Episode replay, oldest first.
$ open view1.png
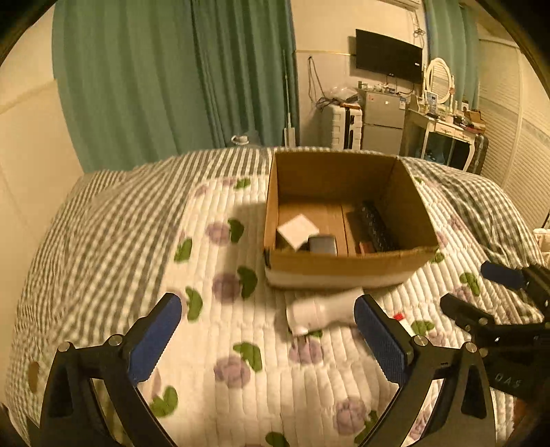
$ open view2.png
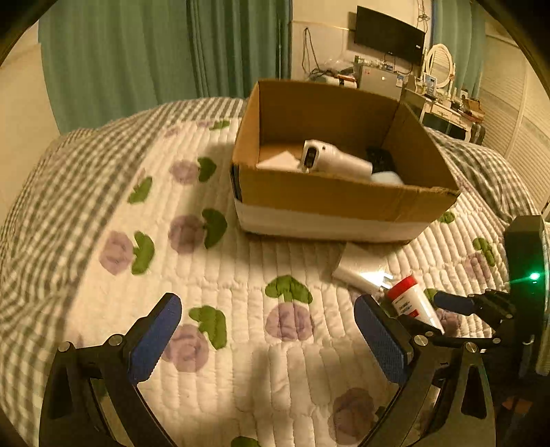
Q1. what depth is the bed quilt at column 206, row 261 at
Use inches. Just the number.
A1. 8.1

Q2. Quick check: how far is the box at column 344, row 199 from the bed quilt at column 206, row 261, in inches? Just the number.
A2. 5.6

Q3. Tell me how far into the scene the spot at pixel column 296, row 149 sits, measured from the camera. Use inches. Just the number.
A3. 12.1

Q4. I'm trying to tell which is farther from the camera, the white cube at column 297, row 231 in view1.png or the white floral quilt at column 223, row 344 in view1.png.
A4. white cube

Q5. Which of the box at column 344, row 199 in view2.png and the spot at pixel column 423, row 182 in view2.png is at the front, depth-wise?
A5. box at column 344, row 199 in view2.png

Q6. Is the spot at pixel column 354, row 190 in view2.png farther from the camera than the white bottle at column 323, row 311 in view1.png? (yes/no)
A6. No

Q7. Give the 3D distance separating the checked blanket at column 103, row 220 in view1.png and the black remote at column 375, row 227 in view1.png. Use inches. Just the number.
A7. 18.8

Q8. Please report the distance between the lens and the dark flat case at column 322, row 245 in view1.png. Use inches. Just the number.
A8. 11.5

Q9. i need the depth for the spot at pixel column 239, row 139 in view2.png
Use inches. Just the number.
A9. 6.2

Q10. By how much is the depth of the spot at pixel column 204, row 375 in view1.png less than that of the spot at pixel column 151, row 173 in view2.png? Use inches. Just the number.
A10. 1.9

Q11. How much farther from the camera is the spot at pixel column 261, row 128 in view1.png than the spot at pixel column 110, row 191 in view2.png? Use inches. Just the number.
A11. 69.1

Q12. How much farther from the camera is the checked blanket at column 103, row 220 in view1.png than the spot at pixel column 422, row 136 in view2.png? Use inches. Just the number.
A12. 4.4

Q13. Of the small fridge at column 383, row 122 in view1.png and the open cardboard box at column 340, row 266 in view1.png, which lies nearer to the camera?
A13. open cardboard box

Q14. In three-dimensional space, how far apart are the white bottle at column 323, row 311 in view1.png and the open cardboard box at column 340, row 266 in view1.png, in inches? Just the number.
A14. 2.4

